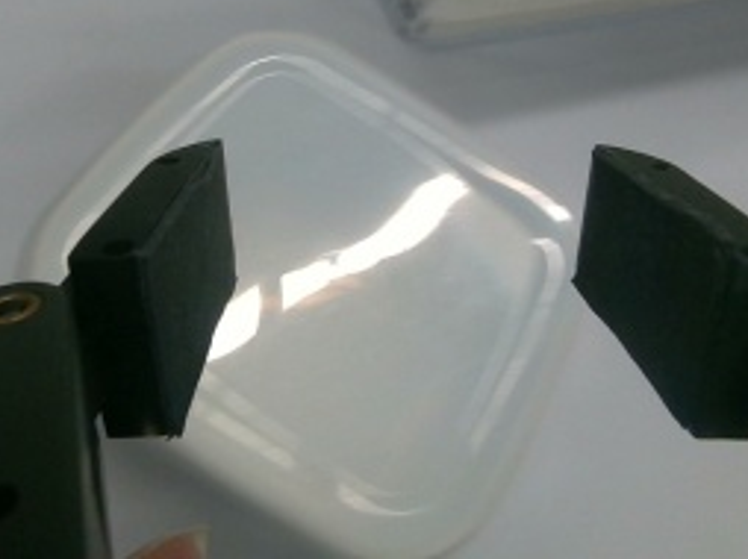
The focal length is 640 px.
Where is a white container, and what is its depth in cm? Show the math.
Pixel: (399, 325)
Opposite edges: (195, 463), (441, 125)
Apparent size = √((441 − 195)² + (463 − 125)²) = 418 px
True size ≈ 15.2 cm
Distance from the camera = focal length × true size ÷ apparent size = 640 × 15.2 ÷ 418 = 23.3 cm
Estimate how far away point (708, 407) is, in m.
0.081
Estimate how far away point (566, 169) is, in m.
0.265
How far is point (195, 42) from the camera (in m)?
0.246
